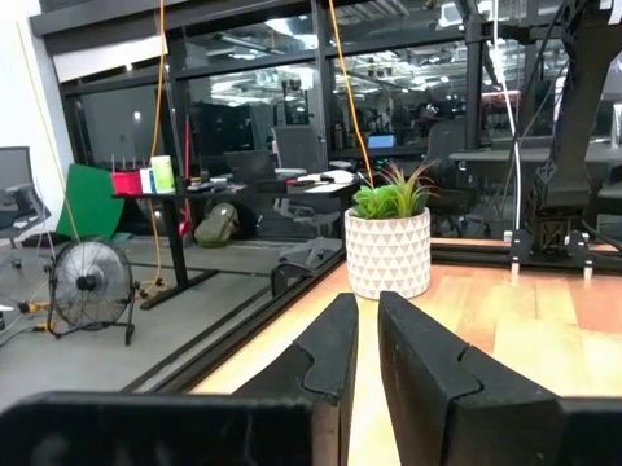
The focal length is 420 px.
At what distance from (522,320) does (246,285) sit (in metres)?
2.478

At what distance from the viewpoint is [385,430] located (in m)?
0.372

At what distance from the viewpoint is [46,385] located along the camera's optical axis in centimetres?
191.7

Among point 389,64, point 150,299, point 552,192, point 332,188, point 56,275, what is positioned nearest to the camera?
point 552,192

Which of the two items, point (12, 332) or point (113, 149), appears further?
point (113, 149)

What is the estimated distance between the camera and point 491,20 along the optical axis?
43.31 inches

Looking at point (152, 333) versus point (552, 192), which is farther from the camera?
point (152, 333)

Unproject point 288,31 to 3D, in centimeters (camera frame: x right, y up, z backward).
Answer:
(-18.2, 164.8, -344.9)

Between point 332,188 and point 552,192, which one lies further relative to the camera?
point 332,188

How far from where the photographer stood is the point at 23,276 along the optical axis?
338.2cm

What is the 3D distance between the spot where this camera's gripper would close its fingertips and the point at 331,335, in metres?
0.033

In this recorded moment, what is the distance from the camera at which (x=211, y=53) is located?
360.0cm

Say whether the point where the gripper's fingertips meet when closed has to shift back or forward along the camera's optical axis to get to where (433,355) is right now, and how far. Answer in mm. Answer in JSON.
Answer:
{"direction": "back", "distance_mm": 38}

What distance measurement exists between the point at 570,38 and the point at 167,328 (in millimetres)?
2312

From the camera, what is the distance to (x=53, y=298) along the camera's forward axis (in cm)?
238.1

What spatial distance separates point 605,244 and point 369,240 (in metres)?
0.464

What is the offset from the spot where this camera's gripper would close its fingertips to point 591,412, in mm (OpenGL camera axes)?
(9, 5, 74)

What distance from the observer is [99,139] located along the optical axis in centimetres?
378.6

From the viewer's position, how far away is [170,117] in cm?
361.3

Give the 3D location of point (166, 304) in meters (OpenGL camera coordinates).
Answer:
(-0.908, -0.455, -2.682)

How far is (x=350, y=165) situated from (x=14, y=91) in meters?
2.921

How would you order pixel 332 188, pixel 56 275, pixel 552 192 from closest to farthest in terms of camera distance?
pixel 552 192, pixel 332 188, pixel 56 275

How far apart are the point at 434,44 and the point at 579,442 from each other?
12.343 ft

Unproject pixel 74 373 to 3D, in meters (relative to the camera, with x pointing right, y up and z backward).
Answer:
(-1.104, -0.659, -1.993)

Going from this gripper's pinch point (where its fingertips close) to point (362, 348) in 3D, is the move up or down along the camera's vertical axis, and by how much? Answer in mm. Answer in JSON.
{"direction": "down", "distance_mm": 122}

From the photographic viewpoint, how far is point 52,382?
6.353 feet

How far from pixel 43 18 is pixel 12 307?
2.464m
